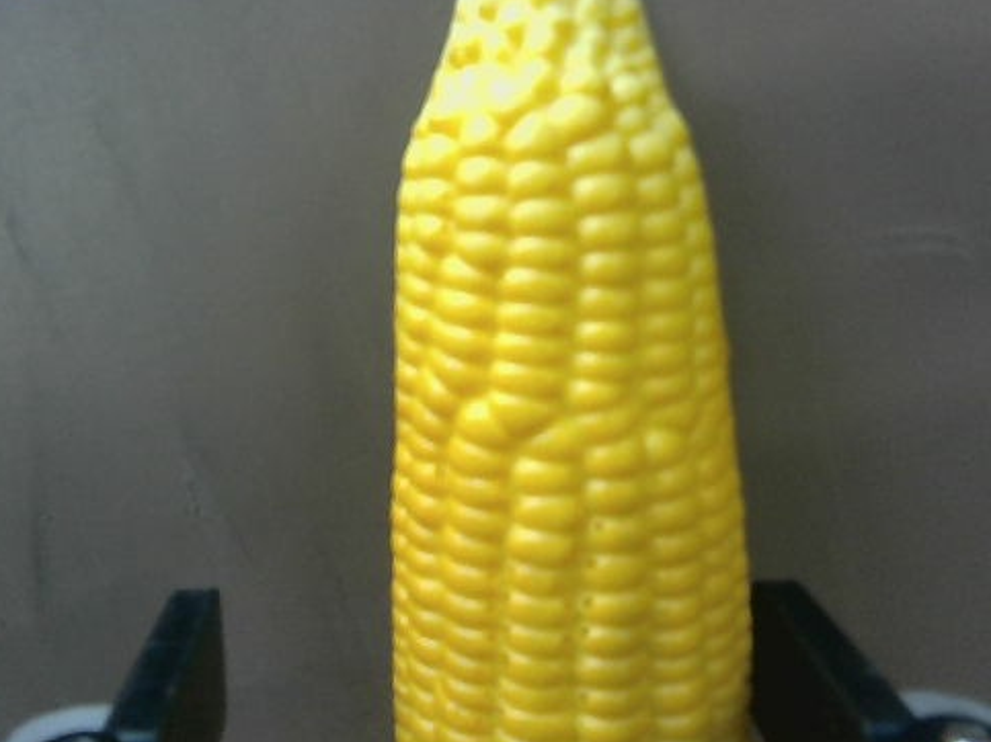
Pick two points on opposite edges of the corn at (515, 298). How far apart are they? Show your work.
Actual span ≈ 3.9 cm
Edge pixels: (397, 298), (717, 298)
Span in pixels = 717 - 397 = 320 px
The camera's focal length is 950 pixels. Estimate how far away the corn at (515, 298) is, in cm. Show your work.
Distance = focal length · actual span / span in pixels = 950 · 3.9 / 320 = 11.6 cm
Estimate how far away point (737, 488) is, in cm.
12.0
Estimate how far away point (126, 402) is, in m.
0.159
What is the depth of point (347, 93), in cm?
14.5
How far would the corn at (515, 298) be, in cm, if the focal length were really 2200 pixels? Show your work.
Distance = focal length · actual span / span in pixels = 2200 · 3.9 / 320 = 26.8 cm
